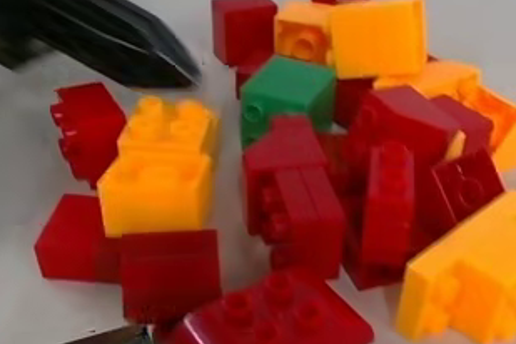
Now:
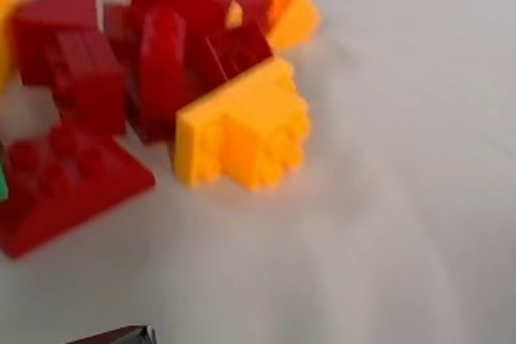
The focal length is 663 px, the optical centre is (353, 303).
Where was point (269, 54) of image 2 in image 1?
[501, 186]
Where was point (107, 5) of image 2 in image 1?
[322, 140]
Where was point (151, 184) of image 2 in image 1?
[369, 340]
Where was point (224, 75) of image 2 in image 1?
[452, 212]
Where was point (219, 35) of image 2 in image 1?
[443, 167]
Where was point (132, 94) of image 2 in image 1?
[351, 236]
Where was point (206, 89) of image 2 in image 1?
[436, 230]
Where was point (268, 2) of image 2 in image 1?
[489, 125]
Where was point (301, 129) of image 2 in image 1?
out of view
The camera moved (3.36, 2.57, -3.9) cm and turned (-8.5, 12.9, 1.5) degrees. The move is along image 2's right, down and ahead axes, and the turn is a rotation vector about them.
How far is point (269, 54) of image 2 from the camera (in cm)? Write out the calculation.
Match in image 1: (501, 186)
Lens distortion: small
Corrected for the turn = (501, 186) rotated by (8.5, -12.9, -1.5) degrees = (347, 83)
Disparity in x = 347 − 269 = 78 px
Pixels from centre = 347 − 353 = -6 px
Depth = (focal length × move right − pixels from centre × move ahead) ÷ disparity = (663 × 3.36 − (-6) × (-3.9)) ÷ 78 = (2227.68 − 23.4) ÷ 78 = 2204.28 ÷ 78 = 28.3 cm
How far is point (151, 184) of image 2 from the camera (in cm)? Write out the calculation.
Match in image 1: (369, 340)
Lens distortion: small
Corrected for the turn = (369, 340) rotated by (8.5, -12.9, -1.5) degrees = (217, 242)
Disparity in x = 217 − 151 = 66 px
Pixels from centre = 217 − 353 = -136 px
Depth = (focal length × move right − pixels from centre × move ahead) ÷ disparity = (663 × 3.36 − (-136) × (-3.9)) ÷ 66 = (2227.68 − 530.4) ÷ 66 = 1697.28 ÷ 66 = 25.7 cm
